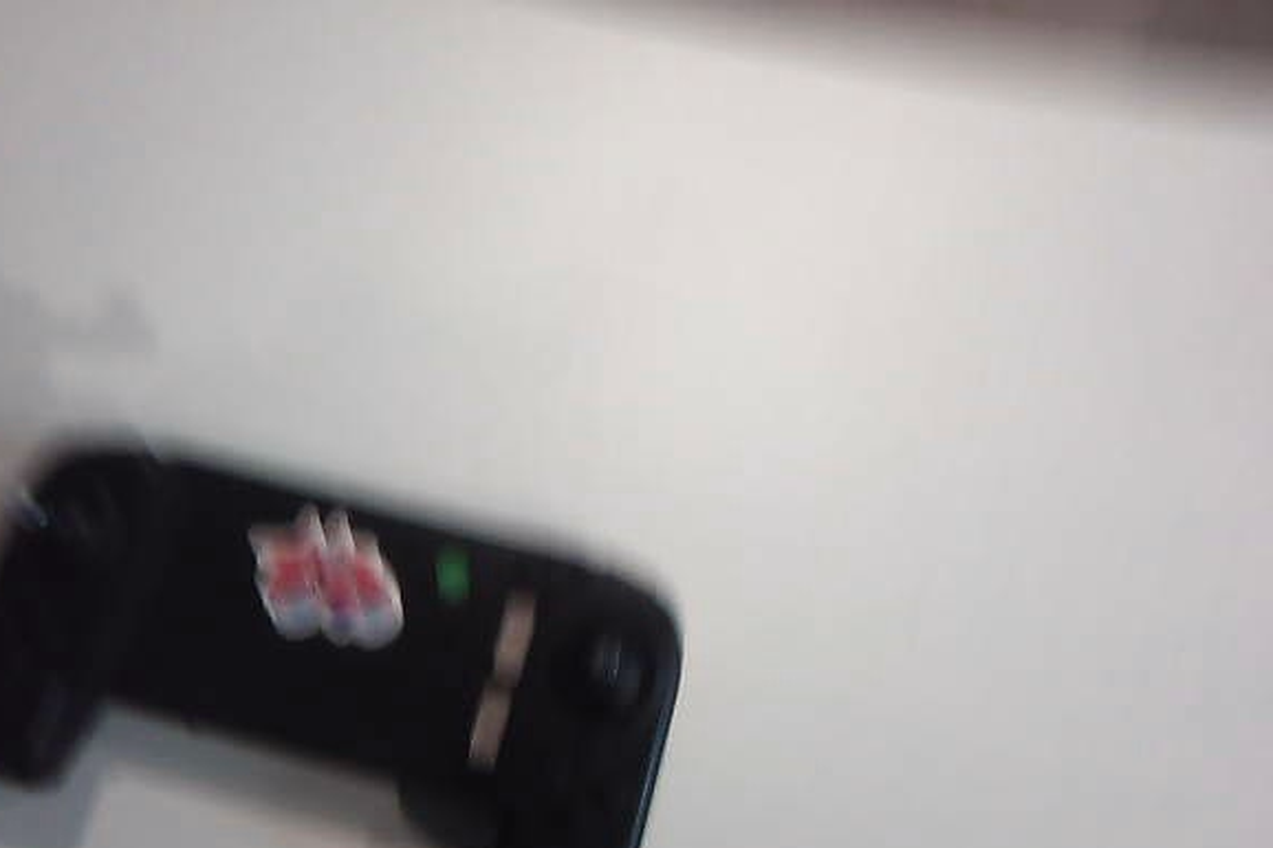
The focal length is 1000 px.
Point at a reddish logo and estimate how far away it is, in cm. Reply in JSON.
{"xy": [327, 582], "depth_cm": 31.3}
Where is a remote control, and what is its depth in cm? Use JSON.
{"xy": [296, 617], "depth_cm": 31.2}
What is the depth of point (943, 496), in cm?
32.3
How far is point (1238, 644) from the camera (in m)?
0.307
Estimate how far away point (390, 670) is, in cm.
30.6
